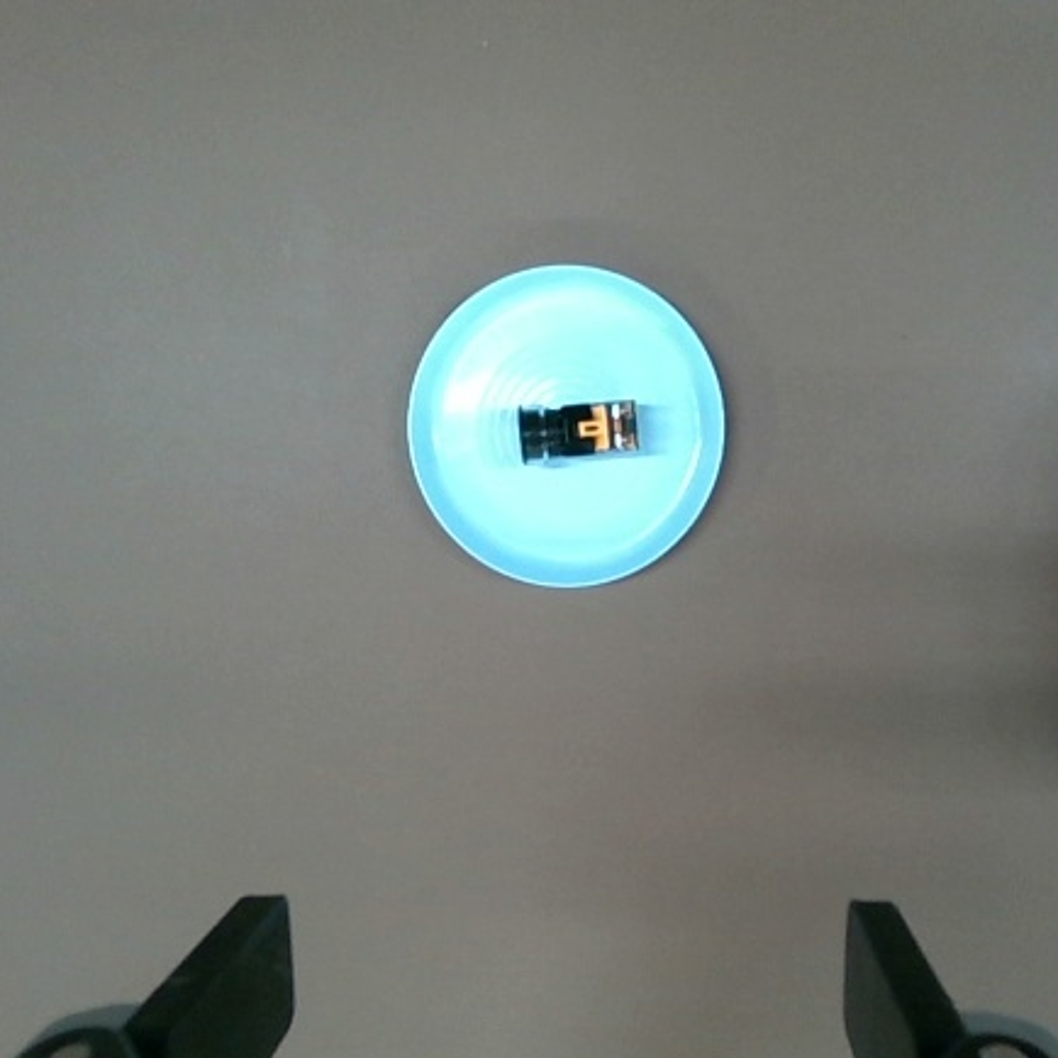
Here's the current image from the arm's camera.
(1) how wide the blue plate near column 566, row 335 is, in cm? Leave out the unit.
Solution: 18.7
